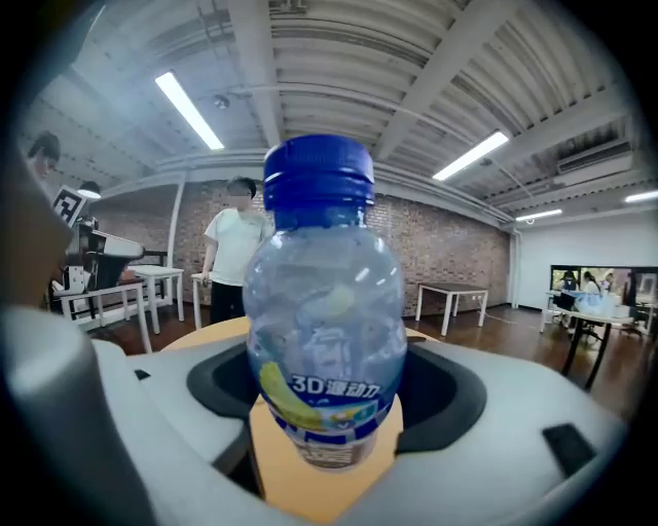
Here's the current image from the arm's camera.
Of the point at (447,288) and the point at (415,209), which sits deeper in the scene?
The point at (415,209)
What distance is there between the point at (465,330) and the point at (465,227)?
2.77 metres
The point at (465,227) is how far from the camera?
3.43 metres
Would the point at (465,330) be more than 1 metre from the camera in this shot?
Yep
Which is more close to camera, the point at (251,128) or the point at (188,228)?
The point at (251,128)
What's the camera depth reading for the point at (192,268)?
2.74 metres
